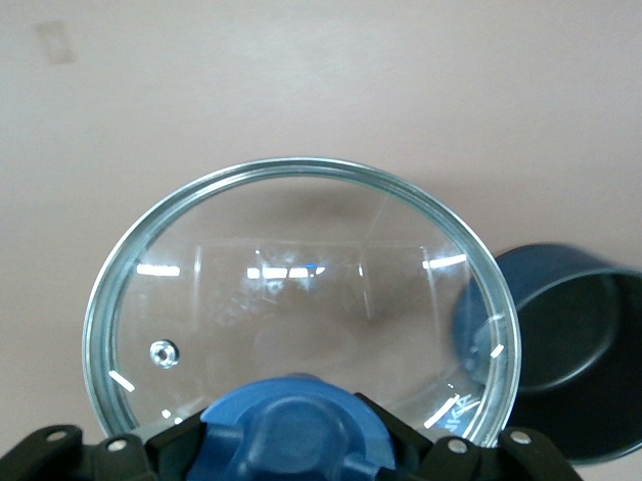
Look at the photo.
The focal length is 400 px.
> What's the spatial distance between the lid at 302,292 and the spot at 16,270 in inches? It may not be in the frame, in which case answer "absent".
~10.3 inches
> how far between the spot at 245,385 and the spot at 162,438
In inches, please.
~1.1 inches
> distance camera the spot at 597,419
In inches, please.
~13.0 inches
